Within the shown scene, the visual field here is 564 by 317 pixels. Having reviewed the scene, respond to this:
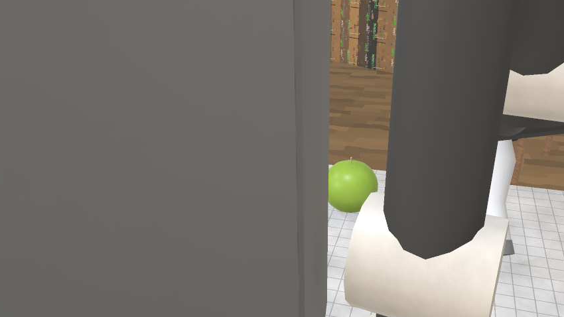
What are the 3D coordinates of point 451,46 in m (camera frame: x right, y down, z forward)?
(0.108, -0.072, 0.345)

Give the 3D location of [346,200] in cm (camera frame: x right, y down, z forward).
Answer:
(9.1, 6.0, 76.5)

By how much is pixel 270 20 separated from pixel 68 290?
0.245 m

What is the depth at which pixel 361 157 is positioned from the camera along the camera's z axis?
8.104 ft

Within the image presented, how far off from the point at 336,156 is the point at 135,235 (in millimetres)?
2161

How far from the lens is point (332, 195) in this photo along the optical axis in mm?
774

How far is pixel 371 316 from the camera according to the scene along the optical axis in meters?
0.557

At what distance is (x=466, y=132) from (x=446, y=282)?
117mm

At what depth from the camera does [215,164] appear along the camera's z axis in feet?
1.046

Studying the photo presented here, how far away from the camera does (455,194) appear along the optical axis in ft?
1.276

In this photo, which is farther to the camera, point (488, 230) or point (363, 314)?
point (363, 314)

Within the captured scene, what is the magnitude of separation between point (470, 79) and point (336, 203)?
0.441 metres

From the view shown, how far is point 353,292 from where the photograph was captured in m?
0.448

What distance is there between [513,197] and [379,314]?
459 mm

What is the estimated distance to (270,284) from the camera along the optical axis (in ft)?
1.156

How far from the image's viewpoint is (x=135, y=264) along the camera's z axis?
363 mm

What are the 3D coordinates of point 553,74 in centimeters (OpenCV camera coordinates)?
(21.9, -6.8, 43.7)

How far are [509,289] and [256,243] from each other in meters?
0.427

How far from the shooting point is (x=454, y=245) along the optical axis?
0.408m
